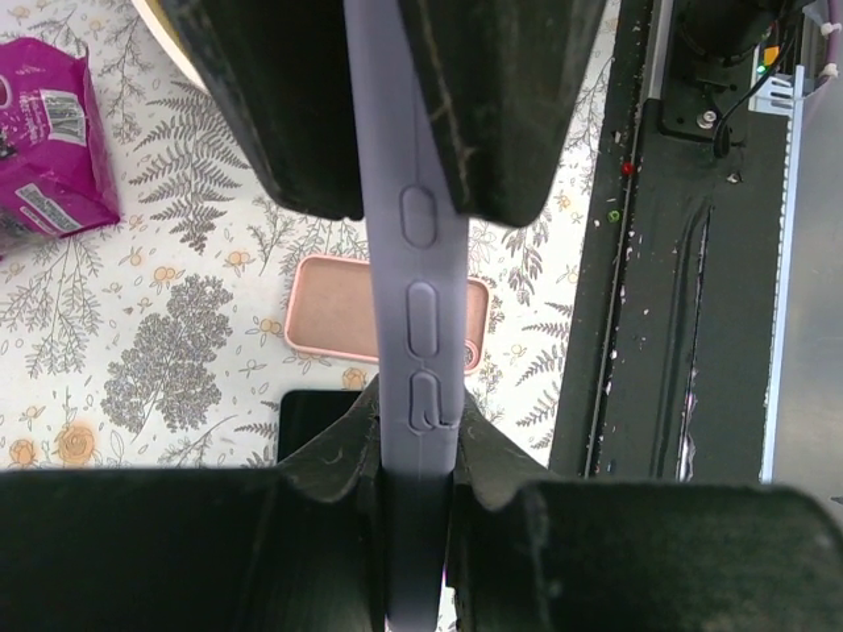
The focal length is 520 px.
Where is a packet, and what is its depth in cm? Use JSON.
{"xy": [57, 183], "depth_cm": 35.5}
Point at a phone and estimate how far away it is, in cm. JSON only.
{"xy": [308, 411], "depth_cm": 37.9}
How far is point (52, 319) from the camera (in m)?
0.398
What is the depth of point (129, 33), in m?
0.446
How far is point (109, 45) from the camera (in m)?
0.443
